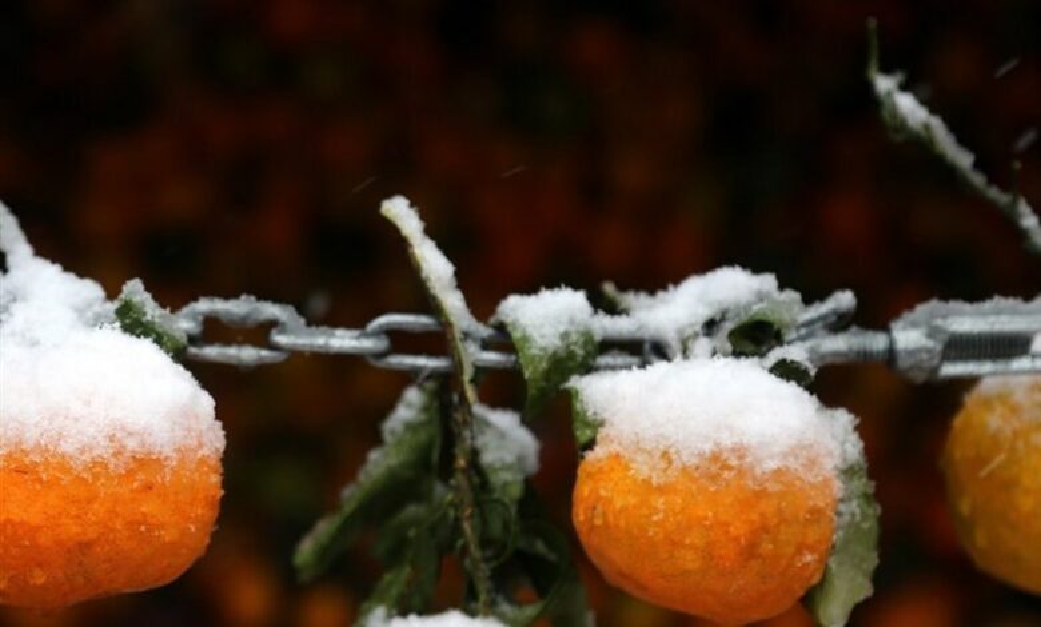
straight-line distance the snow-covered orange at (706, 534) to the small green leaf cluster at (148, 319) - 0.149m
the snow-covered orange at (706, 534) depth (from camera) - 0.539m
the surface at (922, 323) / the green leaf at (379, 480) distance - 0.158m
Euclidean the snow-dusted stem at (461, 384)–the surface at (702, 354) - 0.063m
the green leaf at (379, 480) depth (from camera) - 0.624m
range to the snow-dusted stem at (461, 384) - 0.573m
depth of the small green leaf cluster at (148, 319) - 0.556m
